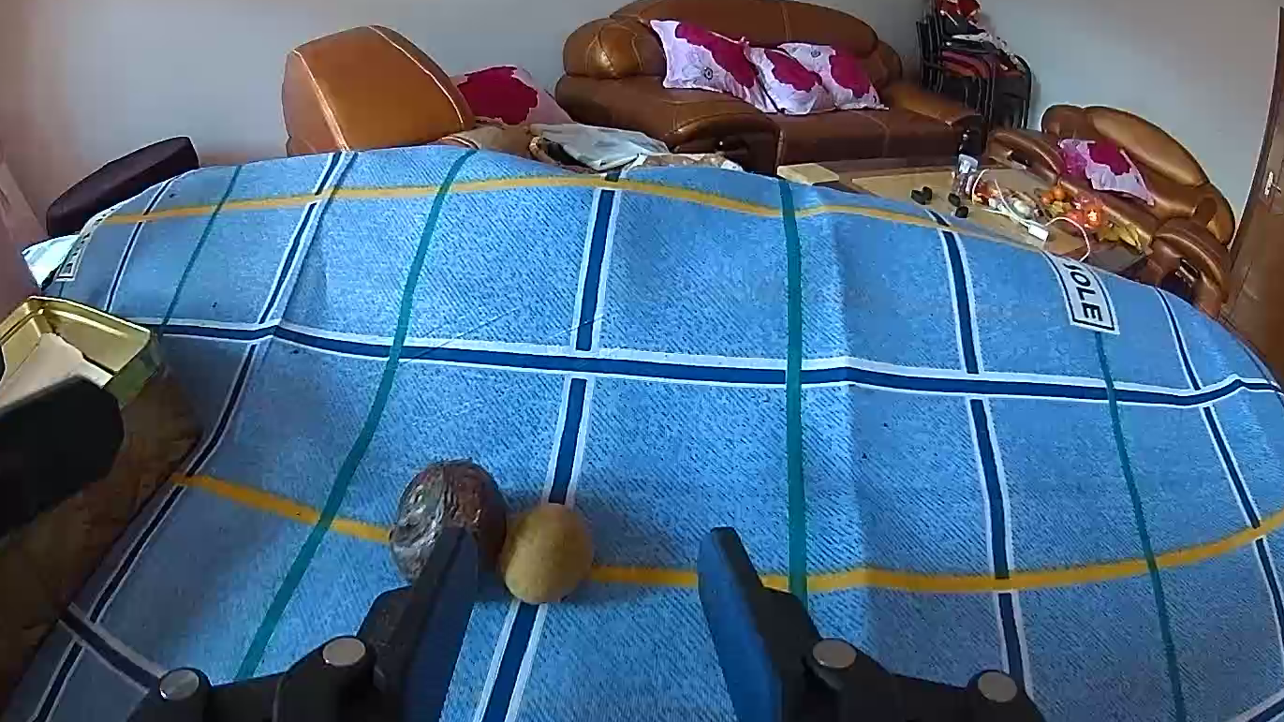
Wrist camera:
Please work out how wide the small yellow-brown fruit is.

25 millimetres.

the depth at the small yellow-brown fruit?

152 millimetres.

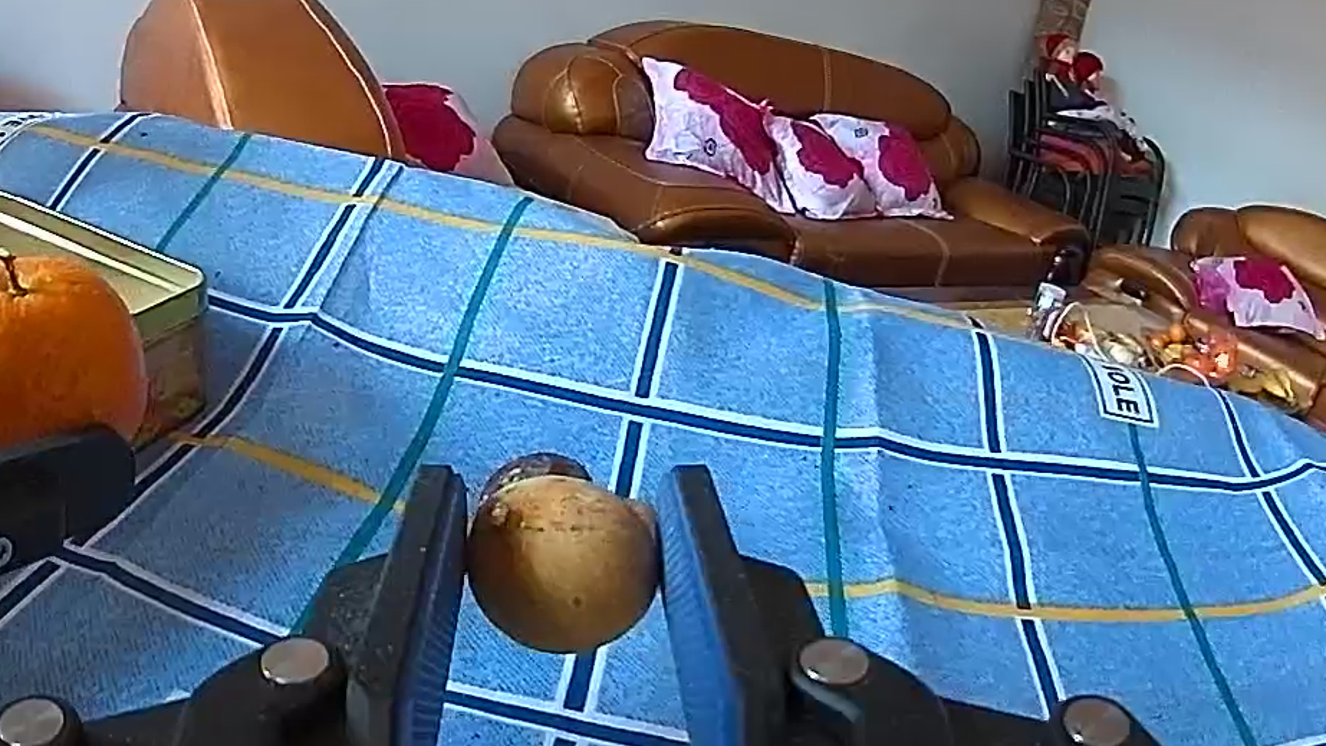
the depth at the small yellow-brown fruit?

111 millimetres.

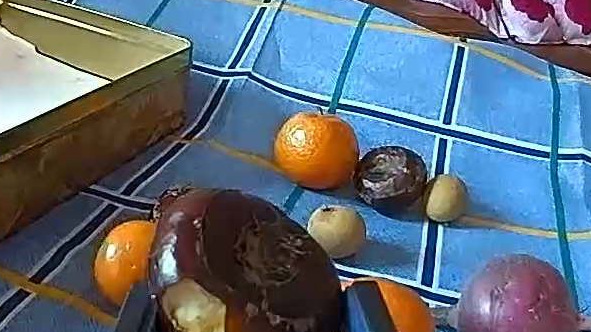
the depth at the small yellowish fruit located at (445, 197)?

321 millimetres.

